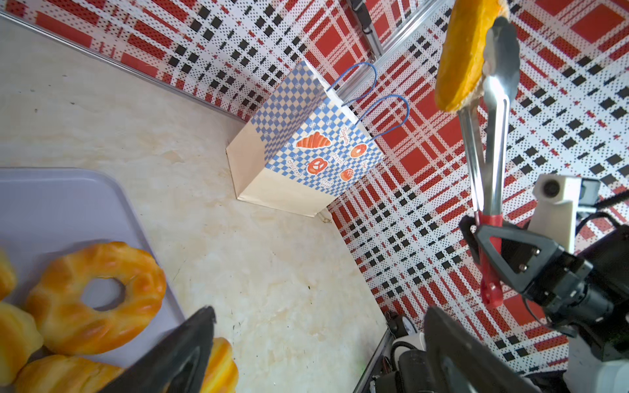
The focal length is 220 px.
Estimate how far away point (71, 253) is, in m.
0.22
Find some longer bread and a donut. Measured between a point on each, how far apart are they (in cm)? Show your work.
Longer bread: pixel (475, 14), depth ≈ 20.6 cm
Donut: pixel (79, 330), depth ≈ 19.6 cm
Offset across the image ≈ 44.9 cm
Depth offset = 20.6 - 19.6 = 1.0 cm
Total distance = √(offset across the image² + depth offset²) = √(44.9² + 1.0²) = 44.9 cm
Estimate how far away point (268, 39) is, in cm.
59.4
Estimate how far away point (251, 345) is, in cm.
33.0
